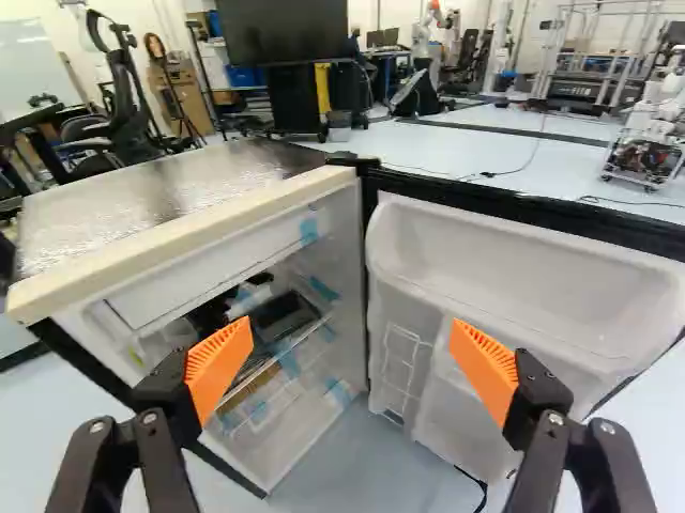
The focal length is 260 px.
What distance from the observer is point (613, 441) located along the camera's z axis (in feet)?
0.304

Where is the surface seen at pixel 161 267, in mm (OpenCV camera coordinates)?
(-213, -1, 282)

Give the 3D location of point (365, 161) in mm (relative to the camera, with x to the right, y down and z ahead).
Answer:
(21, -179, 428)

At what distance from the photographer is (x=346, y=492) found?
68.6cm

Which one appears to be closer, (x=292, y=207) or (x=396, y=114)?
(x=292, y=207)

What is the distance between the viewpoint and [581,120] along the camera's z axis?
4.058 meters

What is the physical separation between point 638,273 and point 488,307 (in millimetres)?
168

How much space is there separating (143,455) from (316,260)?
62.5cm

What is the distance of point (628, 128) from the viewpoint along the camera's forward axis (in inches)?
82.84

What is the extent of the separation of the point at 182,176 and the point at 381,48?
23.778 feet

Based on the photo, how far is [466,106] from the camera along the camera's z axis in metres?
5.622

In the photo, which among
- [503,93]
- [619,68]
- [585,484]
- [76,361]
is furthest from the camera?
[503,93]

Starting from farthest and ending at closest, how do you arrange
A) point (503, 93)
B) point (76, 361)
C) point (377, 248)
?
point (503, 93) → point (377, 248) → point (76, 361)

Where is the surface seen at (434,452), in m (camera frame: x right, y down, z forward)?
(0.244, 0.554, 0.765)

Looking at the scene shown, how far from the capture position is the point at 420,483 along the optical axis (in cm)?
70.9

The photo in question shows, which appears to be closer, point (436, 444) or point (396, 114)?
point (436, 444)

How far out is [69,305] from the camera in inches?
9.16

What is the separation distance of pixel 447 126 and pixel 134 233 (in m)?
4.943

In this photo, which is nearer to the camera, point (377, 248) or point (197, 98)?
point (377, 248)

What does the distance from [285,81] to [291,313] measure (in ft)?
12.153

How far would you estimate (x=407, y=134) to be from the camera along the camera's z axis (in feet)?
13.146

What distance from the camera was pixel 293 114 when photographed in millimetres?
3595

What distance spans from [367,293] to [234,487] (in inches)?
26.24
